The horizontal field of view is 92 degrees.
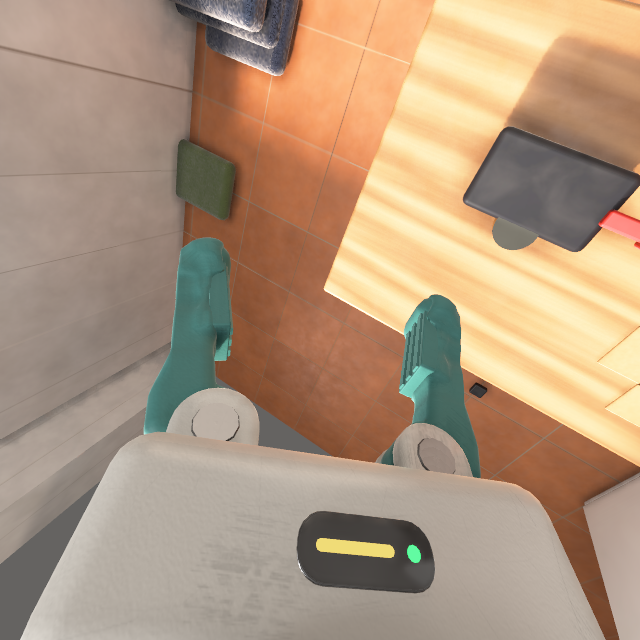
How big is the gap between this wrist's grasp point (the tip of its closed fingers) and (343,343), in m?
1.310

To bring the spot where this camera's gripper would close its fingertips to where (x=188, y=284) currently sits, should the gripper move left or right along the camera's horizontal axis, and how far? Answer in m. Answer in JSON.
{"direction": "left", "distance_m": 0.042}

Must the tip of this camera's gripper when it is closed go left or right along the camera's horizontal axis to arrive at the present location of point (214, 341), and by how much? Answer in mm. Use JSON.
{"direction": "left", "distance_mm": 31}

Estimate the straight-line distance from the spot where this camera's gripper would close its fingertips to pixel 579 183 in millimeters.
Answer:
313

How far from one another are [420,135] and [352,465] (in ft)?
1.372

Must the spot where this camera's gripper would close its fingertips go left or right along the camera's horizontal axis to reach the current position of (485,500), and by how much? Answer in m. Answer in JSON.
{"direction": "right", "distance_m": 0.025}

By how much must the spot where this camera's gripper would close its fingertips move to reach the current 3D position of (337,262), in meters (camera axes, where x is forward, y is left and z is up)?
(0.365, -0.026, 0.079)

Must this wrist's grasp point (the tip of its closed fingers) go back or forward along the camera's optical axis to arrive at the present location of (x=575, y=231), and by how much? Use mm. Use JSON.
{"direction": "forward", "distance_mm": 180}

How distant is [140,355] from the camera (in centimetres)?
176.7

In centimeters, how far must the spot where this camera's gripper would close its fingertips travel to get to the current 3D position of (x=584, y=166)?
31.4

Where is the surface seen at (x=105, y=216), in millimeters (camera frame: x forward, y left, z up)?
(1177, 822, 396)

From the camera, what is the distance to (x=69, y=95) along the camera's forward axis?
0.901 meters

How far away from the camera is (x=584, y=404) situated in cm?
41.5

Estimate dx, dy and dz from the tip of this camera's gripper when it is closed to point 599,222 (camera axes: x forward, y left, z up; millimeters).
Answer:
(169, -263, 80)

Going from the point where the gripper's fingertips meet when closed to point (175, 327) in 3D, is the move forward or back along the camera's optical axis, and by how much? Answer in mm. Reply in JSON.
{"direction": "back", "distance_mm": 42}

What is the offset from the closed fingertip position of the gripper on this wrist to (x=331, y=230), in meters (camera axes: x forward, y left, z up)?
(1.094, -0.043, 0.342)

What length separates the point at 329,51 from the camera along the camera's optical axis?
968 mm

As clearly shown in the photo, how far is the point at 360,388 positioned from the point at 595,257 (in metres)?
1.221

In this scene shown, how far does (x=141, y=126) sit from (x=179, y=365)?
55.74 inches

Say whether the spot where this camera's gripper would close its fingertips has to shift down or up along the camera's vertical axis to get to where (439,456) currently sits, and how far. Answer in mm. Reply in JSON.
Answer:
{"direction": "down", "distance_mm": 44}
